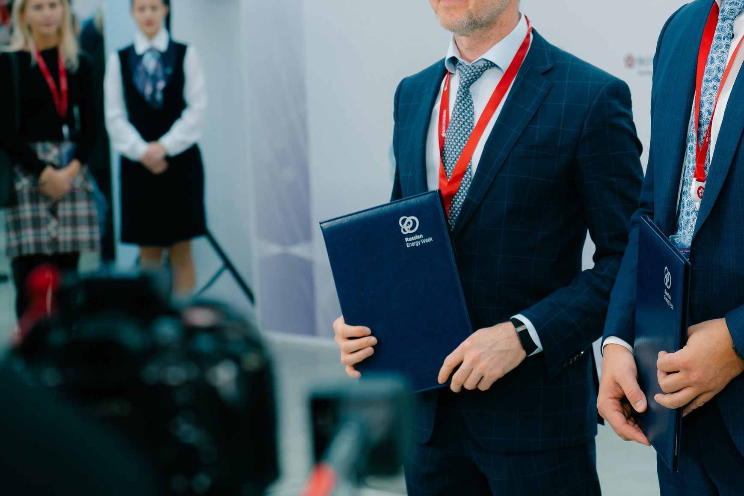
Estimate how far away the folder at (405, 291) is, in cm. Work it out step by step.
Endpoints: (379, 205), (424, 390)
True span ≈ 31.2 cm
Span in the image = sqrt((424 - 379)^2 + (390 - 205)^2) = 190 px
Focal length ≈ 2130 px
Distance from the camera = focal length * true span / span in the image = 2130 * 31.2 / 190 = 349.8 cm
